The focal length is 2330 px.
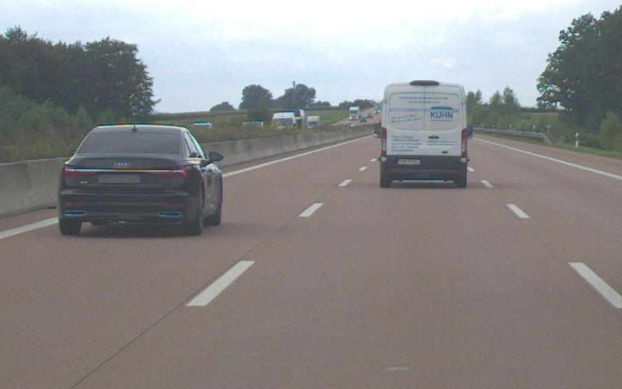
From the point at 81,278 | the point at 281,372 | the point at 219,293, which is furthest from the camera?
the point at 81,278

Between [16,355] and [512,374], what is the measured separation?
328cm

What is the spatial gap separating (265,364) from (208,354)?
2.09 feet

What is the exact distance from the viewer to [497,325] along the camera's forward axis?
17.4 meters

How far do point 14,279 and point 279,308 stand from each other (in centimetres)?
427

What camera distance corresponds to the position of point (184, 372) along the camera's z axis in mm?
14146

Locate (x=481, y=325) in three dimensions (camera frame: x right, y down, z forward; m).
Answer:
(1.27, 0.97, 17.43)

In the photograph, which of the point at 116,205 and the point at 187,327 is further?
the point at 116,205

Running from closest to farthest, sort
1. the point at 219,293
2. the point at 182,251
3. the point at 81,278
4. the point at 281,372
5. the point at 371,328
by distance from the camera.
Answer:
1. the point at 281,372
2. the point at 371,328
3. the point at 219,293
4. the point at 81,278
5. the point at 182,251

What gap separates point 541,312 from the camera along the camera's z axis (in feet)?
61.0

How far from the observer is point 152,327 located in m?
17.1

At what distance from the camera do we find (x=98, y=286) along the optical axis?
2132 cm

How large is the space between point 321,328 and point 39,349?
2404 millimetres

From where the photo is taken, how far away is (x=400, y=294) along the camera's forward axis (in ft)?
67.0

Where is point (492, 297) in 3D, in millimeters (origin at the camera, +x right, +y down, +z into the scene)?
(1546, 877, 19919)

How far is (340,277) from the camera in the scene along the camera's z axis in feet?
74.1

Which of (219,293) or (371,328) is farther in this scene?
(219,293)

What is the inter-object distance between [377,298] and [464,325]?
2.43 meters

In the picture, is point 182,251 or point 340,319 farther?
point 182,251

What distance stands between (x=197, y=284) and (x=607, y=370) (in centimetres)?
765

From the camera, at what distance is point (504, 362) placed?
1486 centimetres

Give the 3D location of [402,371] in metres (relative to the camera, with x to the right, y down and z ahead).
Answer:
(0.56, 1.07, 14.31)

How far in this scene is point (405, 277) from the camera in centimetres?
2251
